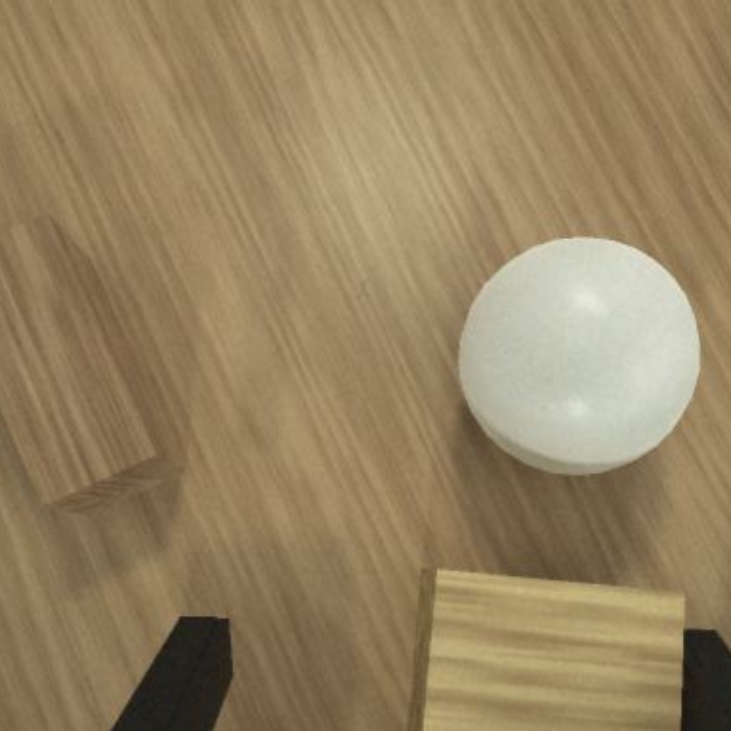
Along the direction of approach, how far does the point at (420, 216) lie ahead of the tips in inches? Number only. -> 4
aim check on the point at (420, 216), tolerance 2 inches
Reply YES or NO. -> NO.
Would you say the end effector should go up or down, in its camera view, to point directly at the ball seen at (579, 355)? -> up
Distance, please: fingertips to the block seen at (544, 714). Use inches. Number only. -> 1
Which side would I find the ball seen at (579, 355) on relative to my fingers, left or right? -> right
